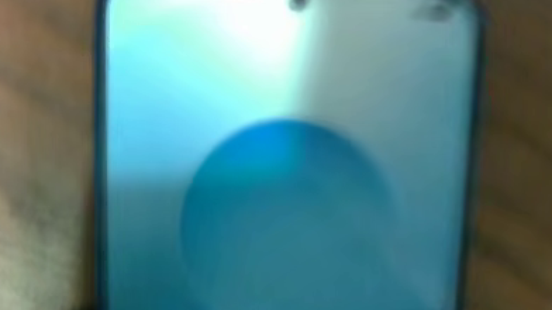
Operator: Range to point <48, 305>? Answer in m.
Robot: It's roughly 0.089 m from the lens.
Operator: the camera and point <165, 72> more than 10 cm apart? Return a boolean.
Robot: False
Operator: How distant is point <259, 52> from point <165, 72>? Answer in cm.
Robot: They're about 1.7 cm apart.
